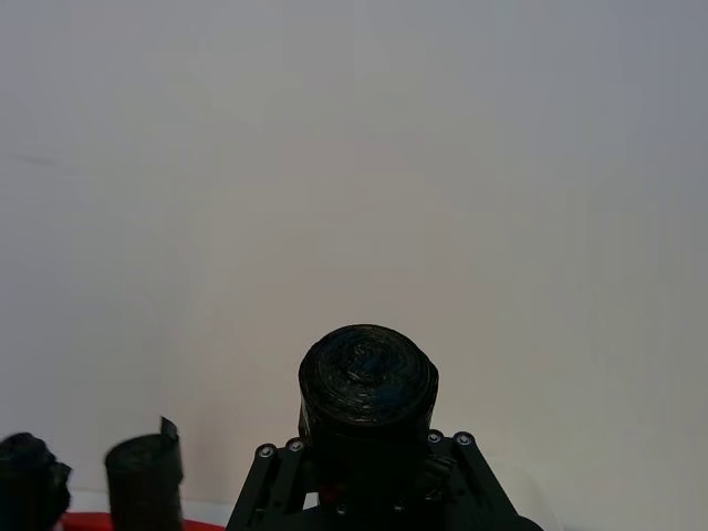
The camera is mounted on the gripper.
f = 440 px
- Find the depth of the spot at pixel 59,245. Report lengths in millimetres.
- 393 mm
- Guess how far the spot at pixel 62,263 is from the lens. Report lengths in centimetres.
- 39.7 cm
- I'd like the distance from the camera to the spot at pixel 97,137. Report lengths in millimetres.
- 364 mm
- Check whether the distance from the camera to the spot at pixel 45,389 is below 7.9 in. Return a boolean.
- false
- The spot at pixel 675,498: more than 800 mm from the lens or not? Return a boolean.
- false
